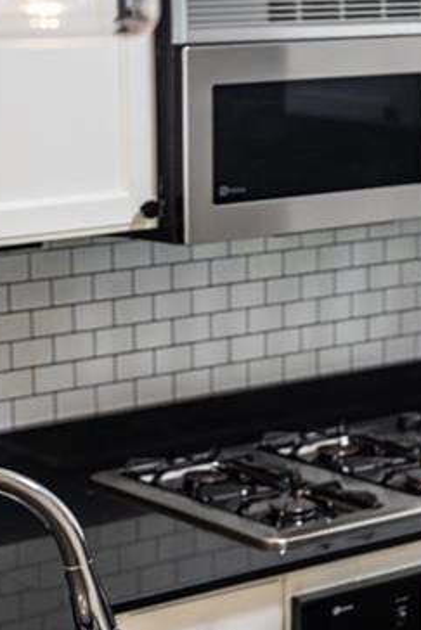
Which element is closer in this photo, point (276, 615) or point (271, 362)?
point (276, 615)

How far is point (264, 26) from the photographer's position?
2.95 meters

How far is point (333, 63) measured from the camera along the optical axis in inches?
120

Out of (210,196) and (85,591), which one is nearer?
(85,591)

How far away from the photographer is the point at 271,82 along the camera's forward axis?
2987 millimetres

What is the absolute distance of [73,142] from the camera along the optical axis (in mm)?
2836

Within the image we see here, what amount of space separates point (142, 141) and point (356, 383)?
98 cm

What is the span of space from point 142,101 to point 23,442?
70cm

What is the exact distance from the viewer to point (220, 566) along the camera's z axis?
274 centimetres

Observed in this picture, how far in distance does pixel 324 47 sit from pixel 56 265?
0.63 meters

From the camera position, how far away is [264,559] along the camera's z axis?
9.09ft

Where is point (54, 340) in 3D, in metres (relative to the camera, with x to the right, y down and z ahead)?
(-0.28, 0.05, 3.29)

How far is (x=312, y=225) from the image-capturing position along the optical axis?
121 inches

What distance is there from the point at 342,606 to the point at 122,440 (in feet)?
2.33

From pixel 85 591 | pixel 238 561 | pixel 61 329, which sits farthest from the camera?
pixel 61 329

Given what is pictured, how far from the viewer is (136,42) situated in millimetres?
2827

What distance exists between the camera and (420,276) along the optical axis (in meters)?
3.82

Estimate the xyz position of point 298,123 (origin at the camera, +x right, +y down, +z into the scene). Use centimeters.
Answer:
(15, -32, 305)

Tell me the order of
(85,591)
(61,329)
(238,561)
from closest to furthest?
(85,591)
(238,561)
(61,329)

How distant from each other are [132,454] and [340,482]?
425 millimetres

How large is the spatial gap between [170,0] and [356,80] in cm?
40

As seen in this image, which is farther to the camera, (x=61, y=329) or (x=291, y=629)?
(x=61, y=329)

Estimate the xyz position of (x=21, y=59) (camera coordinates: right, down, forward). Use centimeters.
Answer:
(-28, -38, 276)
